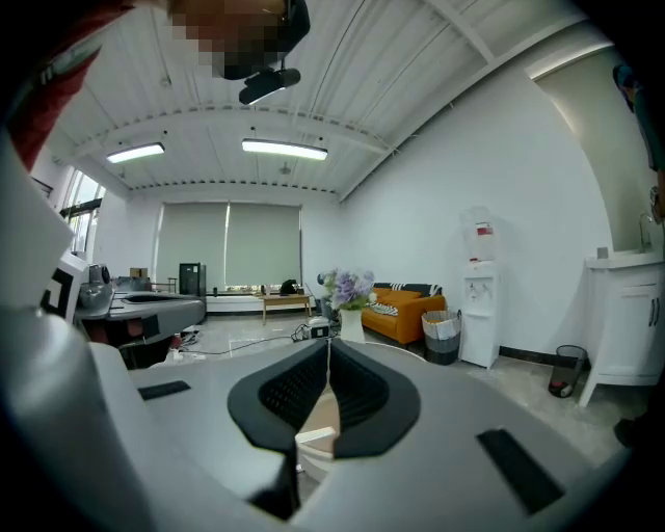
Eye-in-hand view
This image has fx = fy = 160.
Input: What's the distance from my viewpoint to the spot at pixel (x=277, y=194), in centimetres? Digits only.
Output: 342.4
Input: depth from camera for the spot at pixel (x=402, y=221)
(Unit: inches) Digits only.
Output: 84.1
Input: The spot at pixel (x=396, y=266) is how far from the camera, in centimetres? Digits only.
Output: 230.0
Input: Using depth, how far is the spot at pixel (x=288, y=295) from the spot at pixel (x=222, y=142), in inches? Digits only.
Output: 115.6
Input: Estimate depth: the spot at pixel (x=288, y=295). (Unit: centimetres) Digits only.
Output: 293.3
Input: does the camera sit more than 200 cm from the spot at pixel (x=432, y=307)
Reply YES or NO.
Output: NO
